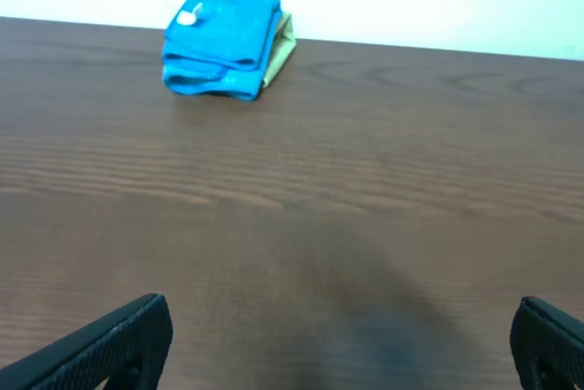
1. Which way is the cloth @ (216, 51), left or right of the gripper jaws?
left
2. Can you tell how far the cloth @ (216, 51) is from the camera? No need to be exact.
43 cm
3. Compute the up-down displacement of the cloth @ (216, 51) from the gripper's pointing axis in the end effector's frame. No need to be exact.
2 cm up
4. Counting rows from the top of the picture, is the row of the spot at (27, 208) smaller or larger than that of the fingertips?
smaller
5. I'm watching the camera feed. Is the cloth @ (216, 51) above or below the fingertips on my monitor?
above
